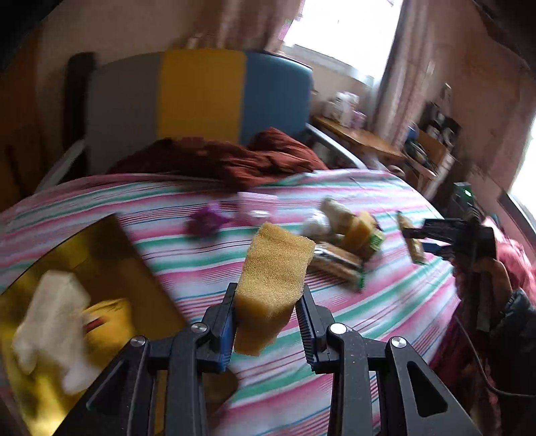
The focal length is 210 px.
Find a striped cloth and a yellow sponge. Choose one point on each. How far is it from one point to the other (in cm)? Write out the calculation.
Striped cloth: at (408, 300), depth ≈ 29.1 cm
Yellow sponge: at (270, 283), depth ≈ 10.5 cm
Offset in the image plane ≈ 26.8 cm
Depth offset = 29.1 - 10.5 = 18.6 cm
Distance = √(offset in the image plane² + depth offset²) = √(26.8² + 18.6²) = 32.6 cm
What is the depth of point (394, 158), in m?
1.046
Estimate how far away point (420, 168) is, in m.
1.364
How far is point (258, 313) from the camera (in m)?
0.096
